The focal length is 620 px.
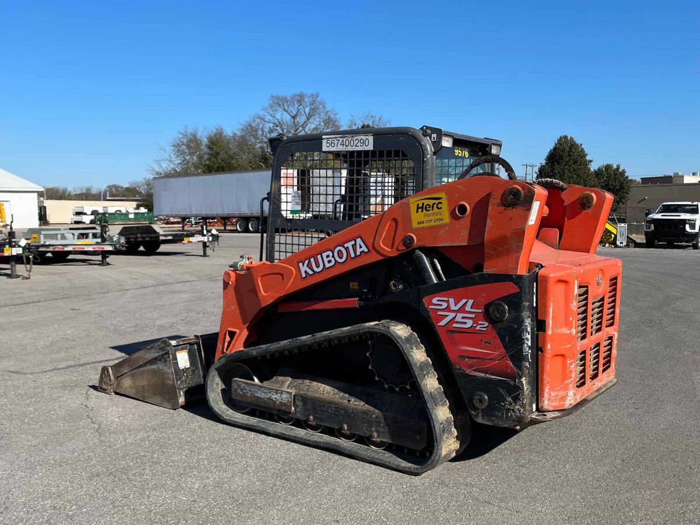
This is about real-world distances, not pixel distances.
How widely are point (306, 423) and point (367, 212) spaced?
1608mm

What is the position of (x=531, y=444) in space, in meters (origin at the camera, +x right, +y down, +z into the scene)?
(1.27, 1.27, 4.30)

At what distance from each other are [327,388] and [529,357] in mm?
1498

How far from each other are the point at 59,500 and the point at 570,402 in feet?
9.80

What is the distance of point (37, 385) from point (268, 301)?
2.65m

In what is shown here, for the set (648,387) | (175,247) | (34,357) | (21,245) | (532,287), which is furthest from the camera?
(175,247)

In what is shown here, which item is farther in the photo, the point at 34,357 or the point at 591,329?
the point at 34,357

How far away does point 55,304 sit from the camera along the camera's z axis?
10195 mm

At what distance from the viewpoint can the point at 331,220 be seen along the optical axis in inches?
186

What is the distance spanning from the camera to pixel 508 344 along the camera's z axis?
3445 mm

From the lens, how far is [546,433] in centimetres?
452

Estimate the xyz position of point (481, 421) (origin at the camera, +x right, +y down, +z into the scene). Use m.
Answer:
(0.77, 0.93, 3.60)

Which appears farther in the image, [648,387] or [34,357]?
[34,357]

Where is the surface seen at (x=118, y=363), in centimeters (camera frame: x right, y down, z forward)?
(-202, 88, 540)

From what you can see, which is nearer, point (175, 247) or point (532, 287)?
point (532, 287)

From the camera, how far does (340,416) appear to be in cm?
413

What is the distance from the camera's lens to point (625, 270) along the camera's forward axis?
47.8 feet

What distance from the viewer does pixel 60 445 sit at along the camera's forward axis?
4289mm

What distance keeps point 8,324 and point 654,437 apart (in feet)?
26.3

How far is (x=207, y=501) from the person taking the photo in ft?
11.3

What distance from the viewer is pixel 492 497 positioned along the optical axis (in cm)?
350

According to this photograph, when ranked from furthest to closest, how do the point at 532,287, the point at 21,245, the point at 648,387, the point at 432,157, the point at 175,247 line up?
the point at 175,247
the point at 21,245
the point at 648,387
the point at 432,157
the point at 532,287

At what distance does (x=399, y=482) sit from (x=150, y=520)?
1.42m
